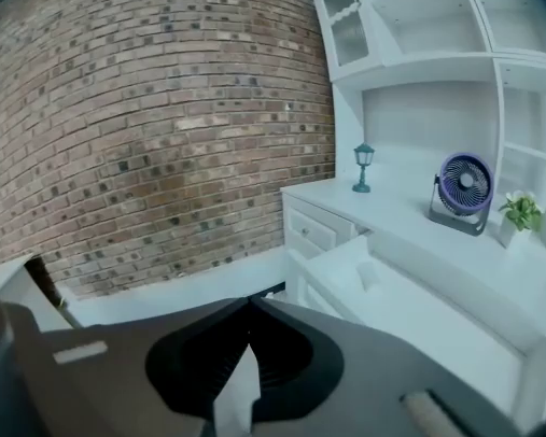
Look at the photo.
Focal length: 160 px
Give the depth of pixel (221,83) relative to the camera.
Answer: Close to 568 mm.
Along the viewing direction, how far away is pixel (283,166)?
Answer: Somewhere near 863 mm.
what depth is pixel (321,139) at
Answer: Roughly 921 mm from the viewpoint.
